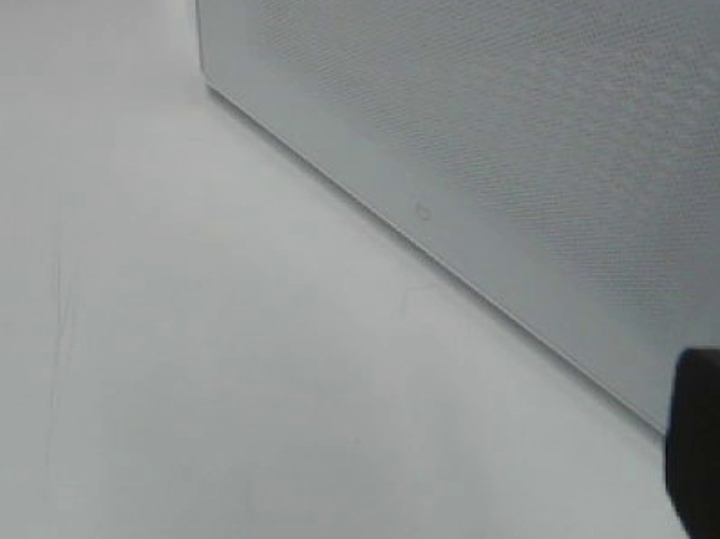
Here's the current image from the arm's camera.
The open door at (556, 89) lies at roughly 34 cm from the camera.
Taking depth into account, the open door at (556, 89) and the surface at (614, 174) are 4 cm apart.
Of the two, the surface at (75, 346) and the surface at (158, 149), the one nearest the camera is the surface at (75, 346).
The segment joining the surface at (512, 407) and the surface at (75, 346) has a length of 21 cm.
